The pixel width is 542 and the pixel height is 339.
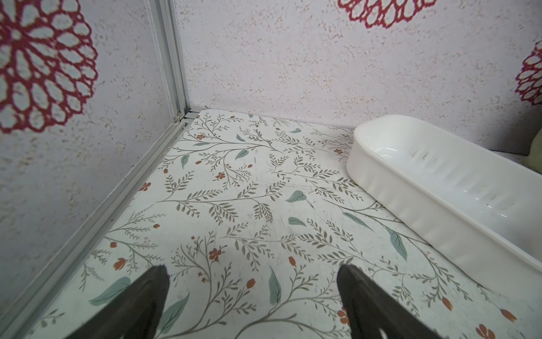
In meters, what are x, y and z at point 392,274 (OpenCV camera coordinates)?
(0.142, 0.105, 0.199)

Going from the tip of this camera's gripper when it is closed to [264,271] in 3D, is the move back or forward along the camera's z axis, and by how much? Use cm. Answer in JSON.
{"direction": "forward", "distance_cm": 9.7}

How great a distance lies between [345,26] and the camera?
0.331 meters

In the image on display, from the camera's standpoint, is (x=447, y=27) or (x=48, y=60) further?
(x=447, y=27)

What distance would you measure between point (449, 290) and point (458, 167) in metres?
0.205

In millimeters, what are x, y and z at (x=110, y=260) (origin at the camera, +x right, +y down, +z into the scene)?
(-147, 87, 190)

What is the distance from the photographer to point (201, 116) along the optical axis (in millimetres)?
390

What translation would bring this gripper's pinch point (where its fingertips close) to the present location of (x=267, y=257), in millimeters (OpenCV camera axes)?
(10, 39, 107)

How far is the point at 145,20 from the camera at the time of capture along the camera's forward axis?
1.105 feet

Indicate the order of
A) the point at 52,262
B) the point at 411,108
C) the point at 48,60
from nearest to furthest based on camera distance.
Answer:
the point at 52,262, the point at 48,60, the point at 411,108

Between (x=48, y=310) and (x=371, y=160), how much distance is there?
36.2 centimetres

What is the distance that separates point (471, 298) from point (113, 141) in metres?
0.493

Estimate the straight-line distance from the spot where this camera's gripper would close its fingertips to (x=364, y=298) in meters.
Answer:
0.047

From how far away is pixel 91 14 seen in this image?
25.3 cm

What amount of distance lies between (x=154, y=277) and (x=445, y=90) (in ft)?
1.732

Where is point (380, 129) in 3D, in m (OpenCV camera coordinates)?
(0.204, -0.060, 0.315)

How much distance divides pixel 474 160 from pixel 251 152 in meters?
0.343

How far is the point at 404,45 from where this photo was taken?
1.096ft

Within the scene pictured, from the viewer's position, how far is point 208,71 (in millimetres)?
407

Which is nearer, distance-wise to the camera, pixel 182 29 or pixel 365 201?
pixel 365 201

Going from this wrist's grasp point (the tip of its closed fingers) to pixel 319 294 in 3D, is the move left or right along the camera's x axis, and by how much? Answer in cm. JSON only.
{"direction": "right", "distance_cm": 5.9}

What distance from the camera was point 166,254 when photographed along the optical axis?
19.7cm

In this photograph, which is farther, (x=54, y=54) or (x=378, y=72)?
(x=378, y=72)

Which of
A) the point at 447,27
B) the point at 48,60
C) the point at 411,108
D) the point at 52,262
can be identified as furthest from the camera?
the point at 411,108

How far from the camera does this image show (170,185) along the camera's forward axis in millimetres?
260

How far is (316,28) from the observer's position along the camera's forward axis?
0.338 metres

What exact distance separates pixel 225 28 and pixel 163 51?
0.432 ft
